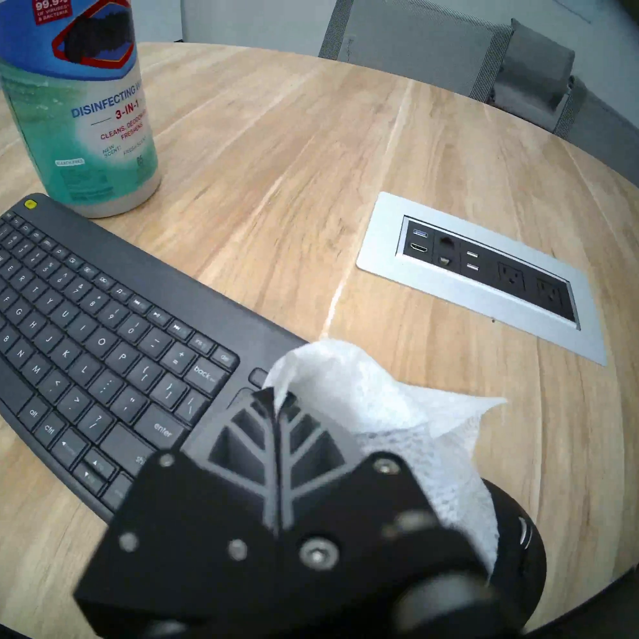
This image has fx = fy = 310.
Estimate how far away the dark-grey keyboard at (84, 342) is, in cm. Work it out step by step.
Real span ≈ 13.7 cm
Opposite edges: (4, 417), (167, 266)
Apparent span = √((167 - 4)² + (417 - 266)²) = 222 px
Distance from the camera = focal length · real span / apparent span = 310 · 13.7 / 222 = 19.1 cm
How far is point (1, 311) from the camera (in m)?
0.19
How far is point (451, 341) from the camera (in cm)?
22.2
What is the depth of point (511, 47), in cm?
132.2
